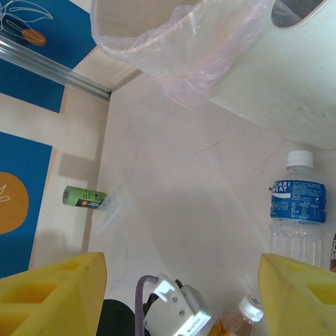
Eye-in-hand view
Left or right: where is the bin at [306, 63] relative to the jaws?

Right

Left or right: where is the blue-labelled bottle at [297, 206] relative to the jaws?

Right

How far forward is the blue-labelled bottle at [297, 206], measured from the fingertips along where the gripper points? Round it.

20 cm

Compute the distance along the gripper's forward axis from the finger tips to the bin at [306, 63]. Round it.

13 cm

